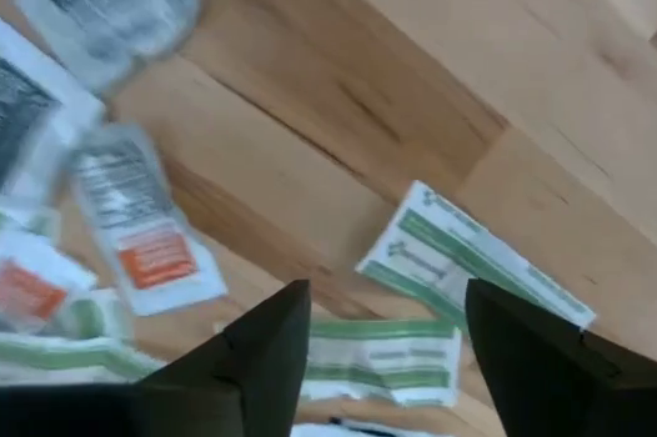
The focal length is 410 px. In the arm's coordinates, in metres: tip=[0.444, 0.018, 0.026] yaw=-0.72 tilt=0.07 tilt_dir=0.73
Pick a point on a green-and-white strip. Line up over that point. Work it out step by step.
Green-and-white strip: pixel (381, 356)
Going straight down, the gripper lands at: (382, 248)
Error right in the picture ≈ 0.001 m
Error up in the picture ≈ -0.045 m
Picture right, in the arm's axes = (cos(yaw), sin(yaw)) = (cos(-0.72), sin(-0.72)) = (0.752, -0.659)
Picture up, in the arm's axes = (-sin(yaw), cos(yaw)) = (0.659, 0.752)
Move = error right × picture right + error up × picture up = 0.001 × (0.752, -0.659) + (-0.045) × (0.659, 0.752) = (-0.029, -0.034) m
New position = tip + move = (0.444, 0.018) + (-0.029, -0.034) = (0.415, -0.016) m
Length of the move = √((-0.029)² + (-0.034)²) = 0.045 m
Lined up before the move (within 0.02 m)? 0.045 ≥ 0.02, so no
